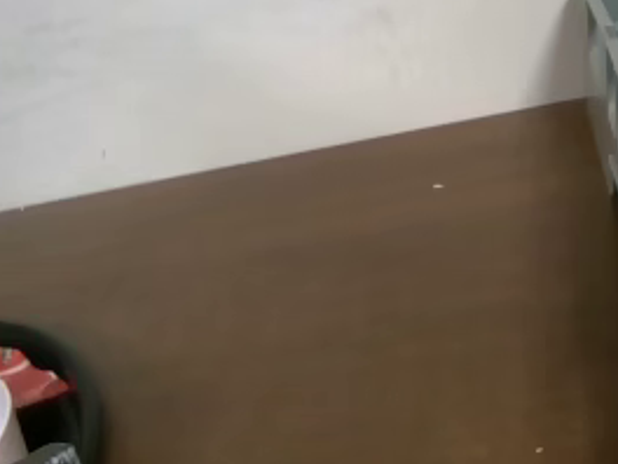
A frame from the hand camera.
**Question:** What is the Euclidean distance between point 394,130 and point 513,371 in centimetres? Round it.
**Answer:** Approximately 31 centimetres.

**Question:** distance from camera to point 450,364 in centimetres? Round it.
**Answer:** Point 450,364 sits about 37 centimetres away.

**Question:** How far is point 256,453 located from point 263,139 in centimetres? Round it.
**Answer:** 34 centimetres

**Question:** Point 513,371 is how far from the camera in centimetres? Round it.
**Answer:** The depth is 35 centimetres.

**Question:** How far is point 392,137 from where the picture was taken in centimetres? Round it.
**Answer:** I'd estimate 62 centimetres.

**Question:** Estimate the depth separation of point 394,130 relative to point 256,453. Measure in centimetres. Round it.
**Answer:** Something like 26 centimetres.

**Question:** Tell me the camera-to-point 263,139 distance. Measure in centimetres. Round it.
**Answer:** Close to 65 centimetres.

